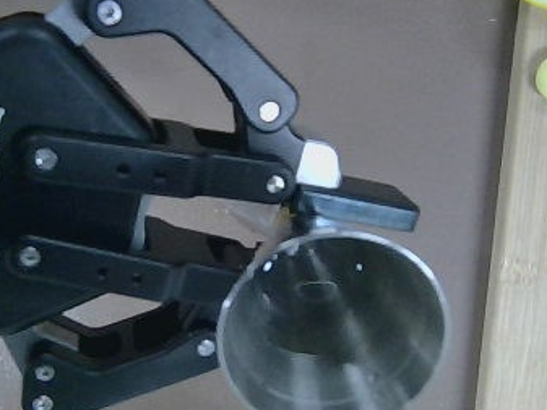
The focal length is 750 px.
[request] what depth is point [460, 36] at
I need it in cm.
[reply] 38
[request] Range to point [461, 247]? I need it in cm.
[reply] 40
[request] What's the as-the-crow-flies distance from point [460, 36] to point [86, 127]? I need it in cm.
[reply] 26
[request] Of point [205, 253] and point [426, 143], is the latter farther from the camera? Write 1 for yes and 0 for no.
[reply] 1
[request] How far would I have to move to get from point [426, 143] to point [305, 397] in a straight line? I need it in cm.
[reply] 24
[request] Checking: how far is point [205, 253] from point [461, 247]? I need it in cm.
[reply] 24
